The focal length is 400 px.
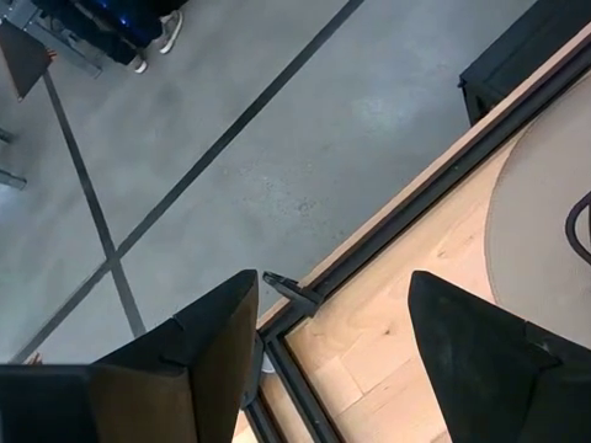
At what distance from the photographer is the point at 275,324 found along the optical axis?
1.472 ft

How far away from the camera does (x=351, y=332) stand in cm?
41.6

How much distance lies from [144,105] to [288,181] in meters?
1.139

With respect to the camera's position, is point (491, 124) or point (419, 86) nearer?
point (491, 124)

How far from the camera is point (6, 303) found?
2.133 m

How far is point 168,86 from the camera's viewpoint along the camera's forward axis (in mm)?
2095

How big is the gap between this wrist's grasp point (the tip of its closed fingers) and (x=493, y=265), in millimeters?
312

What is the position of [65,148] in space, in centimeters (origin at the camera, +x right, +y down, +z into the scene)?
(-139.9, -44.6, 241.5)

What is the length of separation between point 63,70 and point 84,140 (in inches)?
34.98

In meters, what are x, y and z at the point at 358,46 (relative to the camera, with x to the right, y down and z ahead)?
(0.245, -0.679, 1.539)

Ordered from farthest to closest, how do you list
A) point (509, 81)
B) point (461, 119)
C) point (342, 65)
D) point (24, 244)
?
1. point (24, 244)
2. point (342, 65)
3. point (461, 119)
4. point (509, 81)

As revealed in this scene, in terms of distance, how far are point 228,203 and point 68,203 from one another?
3.766ft

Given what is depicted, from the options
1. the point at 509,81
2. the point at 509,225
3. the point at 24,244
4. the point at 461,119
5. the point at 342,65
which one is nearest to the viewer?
the point at 509,225

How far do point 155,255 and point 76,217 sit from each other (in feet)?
2.327

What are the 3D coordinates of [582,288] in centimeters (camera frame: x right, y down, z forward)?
(23.9, 5.6, 32.8)

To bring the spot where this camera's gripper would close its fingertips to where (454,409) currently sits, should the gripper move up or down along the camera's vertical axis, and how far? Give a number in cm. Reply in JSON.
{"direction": "down", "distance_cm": 2.0}

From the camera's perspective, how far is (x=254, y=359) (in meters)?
0.435

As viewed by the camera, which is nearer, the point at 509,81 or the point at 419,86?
the point at 509,81

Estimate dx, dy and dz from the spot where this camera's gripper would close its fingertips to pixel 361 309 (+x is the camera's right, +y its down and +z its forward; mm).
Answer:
(59, 73, 311)

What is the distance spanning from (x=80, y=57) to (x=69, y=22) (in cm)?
42.0

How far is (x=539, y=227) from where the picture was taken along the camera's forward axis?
36.0 centimetres

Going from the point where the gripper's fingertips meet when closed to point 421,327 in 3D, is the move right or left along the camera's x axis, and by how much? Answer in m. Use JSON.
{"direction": "right", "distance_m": 0.021}

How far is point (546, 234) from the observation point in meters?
0.356

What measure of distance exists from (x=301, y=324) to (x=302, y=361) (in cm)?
4.0

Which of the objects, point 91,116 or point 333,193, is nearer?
point 333,193

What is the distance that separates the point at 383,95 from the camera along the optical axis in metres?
1.399

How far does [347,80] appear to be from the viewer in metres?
1.504
